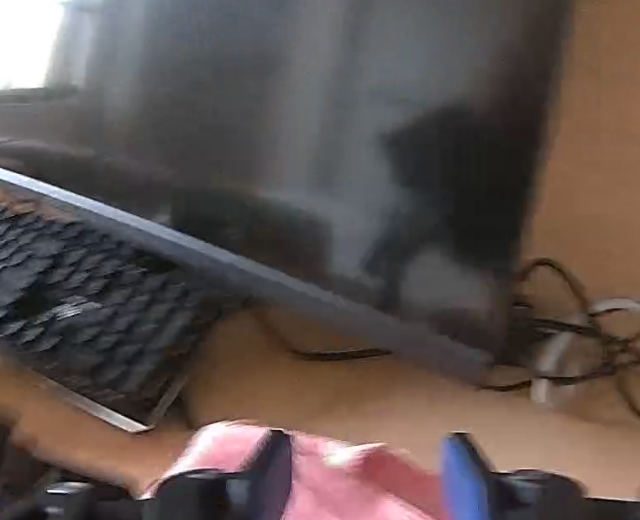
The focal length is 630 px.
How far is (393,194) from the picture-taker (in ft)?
0.95

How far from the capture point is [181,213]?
1.222 ft

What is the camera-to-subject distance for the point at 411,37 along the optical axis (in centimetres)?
26.5

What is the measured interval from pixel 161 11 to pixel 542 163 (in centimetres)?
23.2

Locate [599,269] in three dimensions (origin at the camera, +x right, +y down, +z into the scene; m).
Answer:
(0.200, 0.005, 0.418)

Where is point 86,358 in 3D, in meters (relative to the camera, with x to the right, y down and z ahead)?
(-0.150, 0.060, 0.376)

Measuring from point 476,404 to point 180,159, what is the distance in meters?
0.25

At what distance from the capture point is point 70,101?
40.5cm

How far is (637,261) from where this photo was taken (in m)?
0.40

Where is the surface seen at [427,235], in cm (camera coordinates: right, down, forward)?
(5.0, -1.1, 28.6)

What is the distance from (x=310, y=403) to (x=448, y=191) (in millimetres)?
187

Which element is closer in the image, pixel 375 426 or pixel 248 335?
pixel 375 426

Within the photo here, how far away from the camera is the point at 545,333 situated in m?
0.41

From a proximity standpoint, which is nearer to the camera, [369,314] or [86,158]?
[369,314]

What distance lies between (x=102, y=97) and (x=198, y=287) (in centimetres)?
14.3

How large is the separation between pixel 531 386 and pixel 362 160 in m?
0.23

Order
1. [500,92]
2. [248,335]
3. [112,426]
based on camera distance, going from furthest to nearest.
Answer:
[248,335]
[112,426]
[500,92]

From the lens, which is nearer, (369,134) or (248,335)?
(369,134)

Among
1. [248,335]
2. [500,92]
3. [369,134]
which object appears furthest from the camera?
[248,335]

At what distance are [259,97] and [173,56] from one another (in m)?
0.07

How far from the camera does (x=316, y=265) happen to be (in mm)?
325

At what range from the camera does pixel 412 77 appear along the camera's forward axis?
0.27 metres

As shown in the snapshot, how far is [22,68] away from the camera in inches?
16.81
